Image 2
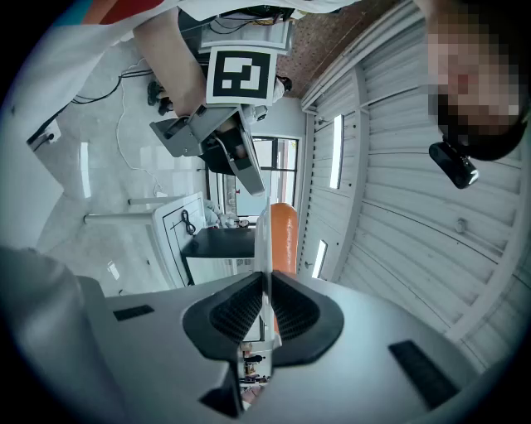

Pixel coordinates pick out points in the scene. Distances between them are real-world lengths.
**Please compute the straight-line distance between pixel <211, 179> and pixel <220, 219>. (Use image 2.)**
4.2 feet

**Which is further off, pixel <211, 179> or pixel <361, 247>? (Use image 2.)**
pixel <211, 179>

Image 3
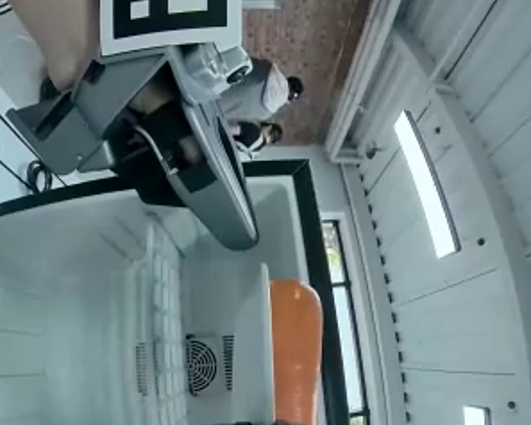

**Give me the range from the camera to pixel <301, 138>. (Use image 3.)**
13.9 feet

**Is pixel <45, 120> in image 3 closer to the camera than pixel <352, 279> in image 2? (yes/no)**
yes

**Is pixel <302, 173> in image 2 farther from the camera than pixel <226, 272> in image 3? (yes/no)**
yes

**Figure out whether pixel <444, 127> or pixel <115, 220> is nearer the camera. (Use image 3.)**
pixel <115, 220>

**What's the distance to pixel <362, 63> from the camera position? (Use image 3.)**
9.0 feet

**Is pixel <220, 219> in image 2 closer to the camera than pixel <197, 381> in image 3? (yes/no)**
no

